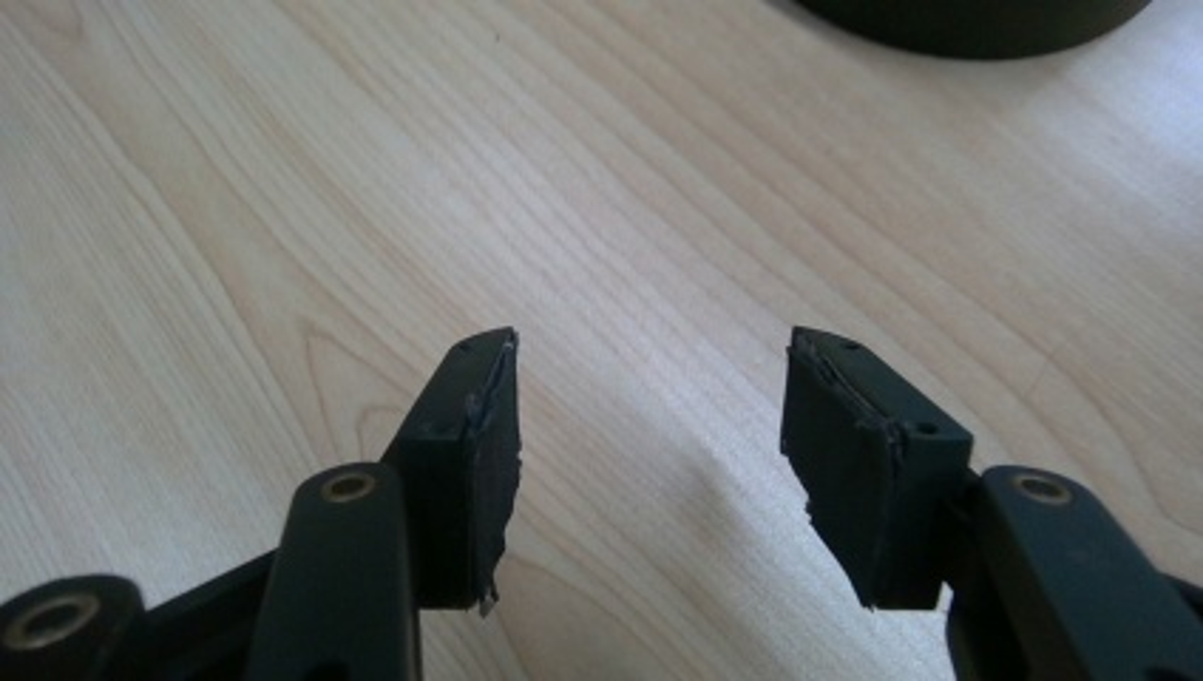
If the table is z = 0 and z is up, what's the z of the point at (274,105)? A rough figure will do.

0.00 meters

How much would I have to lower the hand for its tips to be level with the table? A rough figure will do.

0.04 meters

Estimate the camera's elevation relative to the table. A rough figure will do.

0.15 meters

